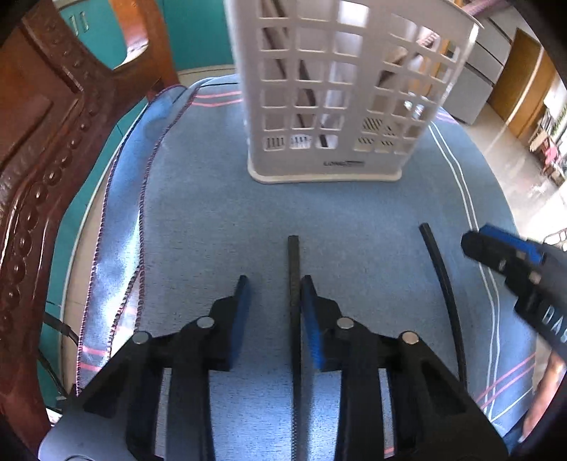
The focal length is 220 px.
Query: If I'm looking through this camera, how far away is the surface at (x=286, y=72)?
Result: 88 mm
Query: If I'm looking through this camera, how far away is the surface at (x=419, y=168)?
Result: 171 mm
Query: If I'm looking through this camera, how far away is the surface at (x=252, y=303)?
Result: 123 mm
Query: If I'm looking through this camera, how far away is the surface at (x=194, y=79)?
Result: 1068 mm
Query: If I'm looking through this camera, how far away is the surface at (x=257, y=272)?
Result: 131 mm
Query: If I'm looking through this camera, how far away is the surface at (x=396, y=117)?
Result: 109 mm
